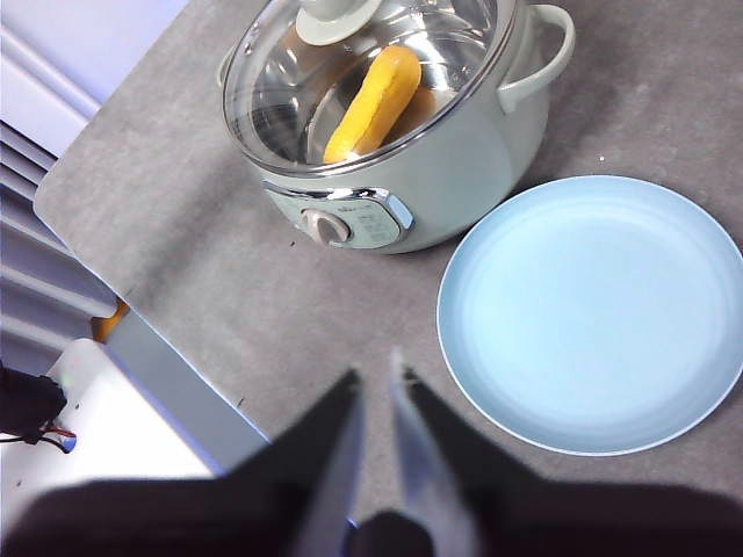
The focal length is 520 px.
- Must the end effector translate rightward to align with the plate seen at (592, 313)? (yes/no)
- yes
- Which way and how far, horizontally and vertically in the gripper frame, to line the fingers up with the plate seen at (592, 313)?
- 14.9 cm to the right, 8.5 cm down
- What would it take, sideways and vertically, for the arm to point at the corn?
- 0.4 cm to the left, 4.9 cm up
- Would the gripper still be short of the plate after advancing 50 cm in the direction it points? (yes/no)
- no
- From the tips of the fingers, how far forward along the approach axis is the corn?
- approximately 33.7 cm
